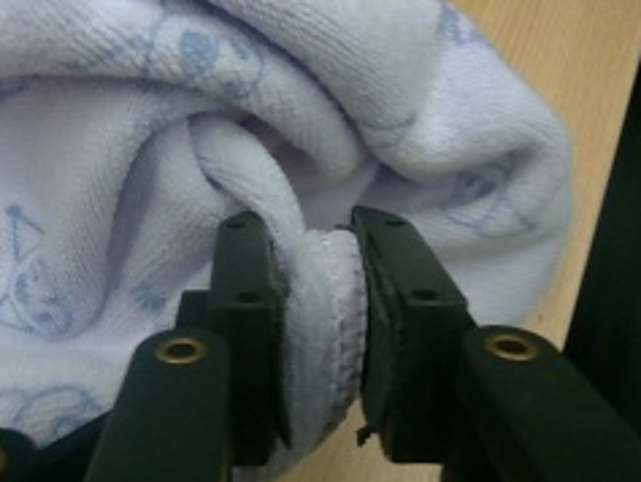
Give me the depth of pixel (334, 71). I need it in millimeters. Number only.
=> 105
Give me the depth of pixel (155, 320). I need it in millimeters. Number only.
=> 116
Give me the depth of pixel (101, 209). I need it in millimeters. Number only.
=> 105
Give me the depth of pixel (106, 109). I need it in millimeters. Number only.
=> 102
